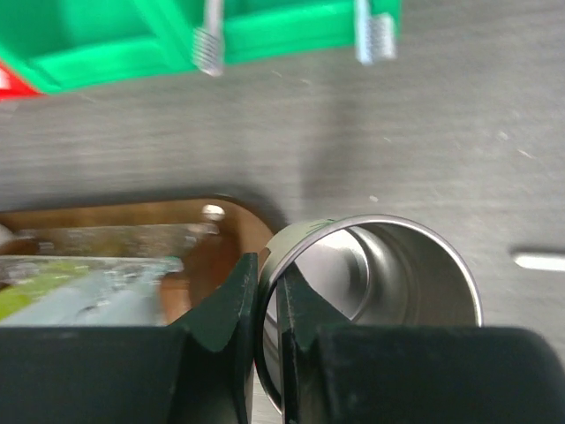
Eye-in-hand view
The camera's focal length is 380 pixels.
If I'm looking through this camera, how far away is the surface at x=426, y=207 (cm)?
26 cm
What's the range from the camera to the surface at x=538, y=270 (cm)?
26 cm
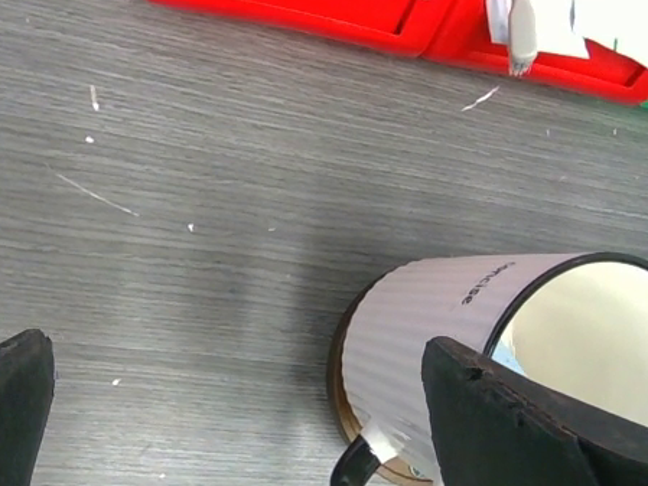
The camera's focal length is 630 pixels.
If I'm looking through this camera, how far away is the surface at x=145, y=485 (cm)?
25 cm
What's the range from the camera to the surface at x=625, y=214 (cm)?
36 cm
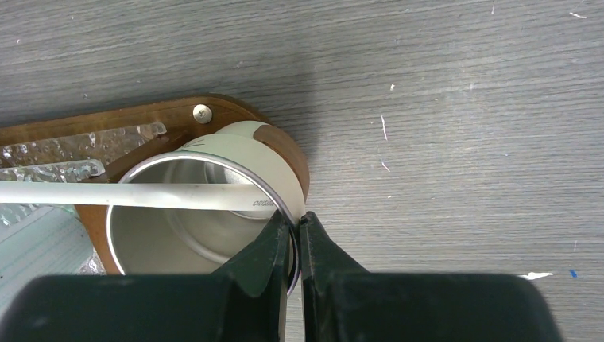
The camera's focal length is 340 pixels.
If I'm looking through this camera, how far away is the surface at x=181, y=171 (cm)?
15 cm
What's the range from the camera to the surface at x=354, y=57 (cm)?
20 cm
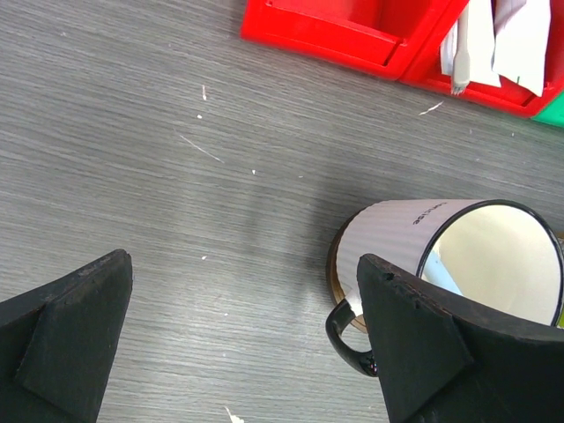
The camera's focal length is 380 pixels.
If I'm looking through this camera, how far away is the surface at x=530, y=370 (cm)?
6 cm
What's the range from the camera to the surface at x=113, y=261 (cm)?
12 cm
